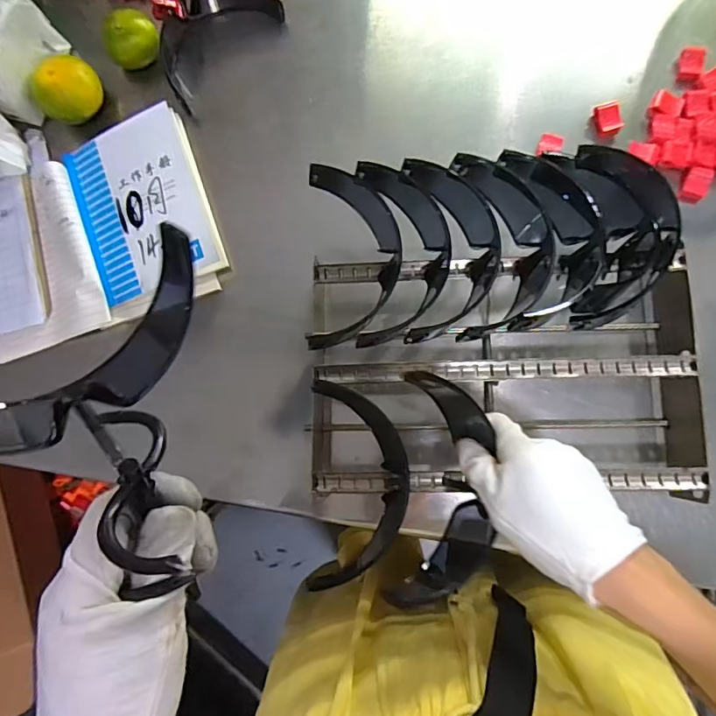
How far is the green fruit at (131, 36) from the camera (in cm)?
51.9
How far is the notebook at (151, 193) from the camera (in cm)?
49.6
